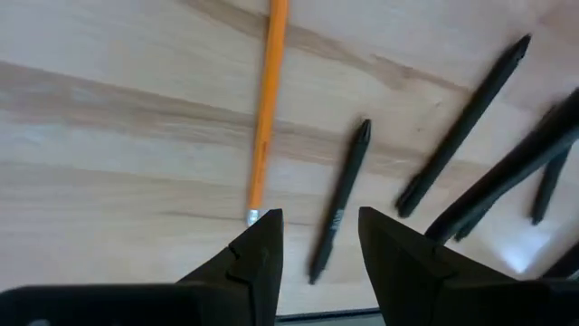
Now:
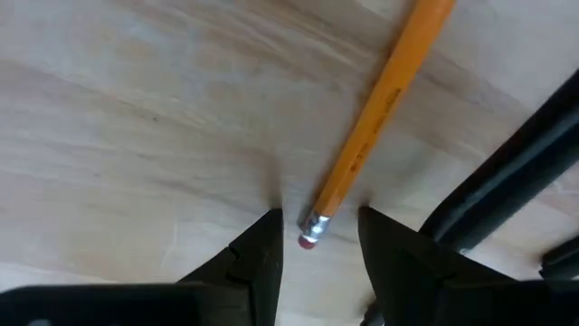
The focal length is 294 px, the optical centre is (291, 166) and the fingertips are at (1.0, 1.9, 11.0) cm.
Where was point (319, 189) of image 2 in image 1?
[248, 196]
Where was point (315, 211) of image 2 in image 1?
[248, 208]
